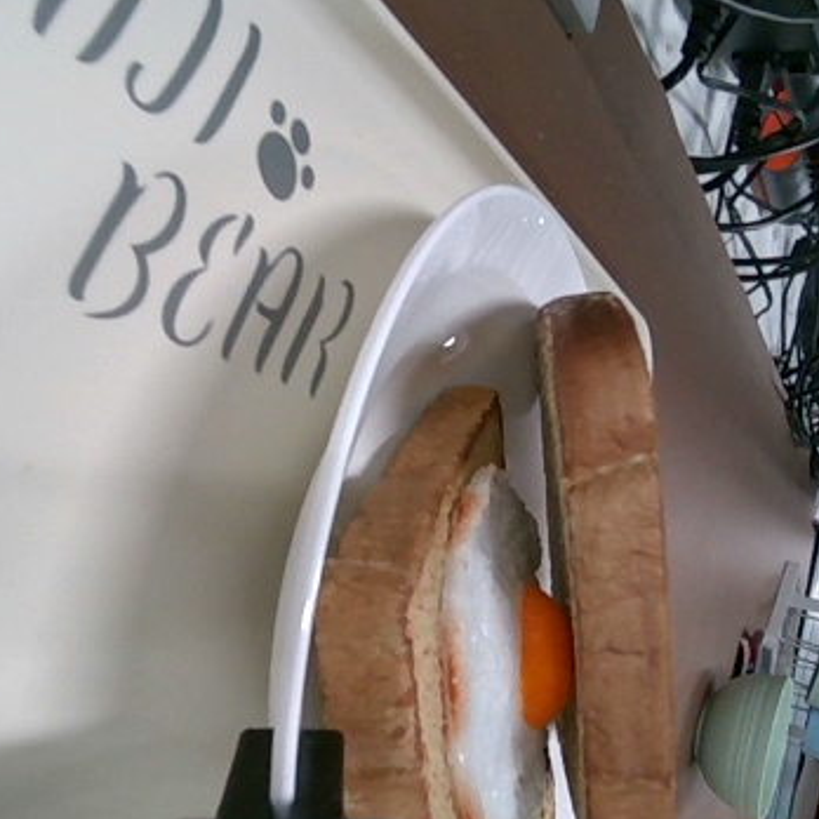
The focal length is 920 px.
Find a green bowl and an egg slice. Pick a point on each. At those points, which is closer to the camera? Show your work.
Green bowl: pixel (744, 716), depth ≈ 70.0 cm
Egg slice: pixel (497, 756), depth ≈ 19.2 cm
Depths: 19.2 < 70.0
Closer: egg slice
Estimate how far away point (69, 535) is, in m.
0.159
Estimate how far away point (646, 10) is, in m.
0.367
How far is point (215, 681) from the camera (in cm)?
19.8
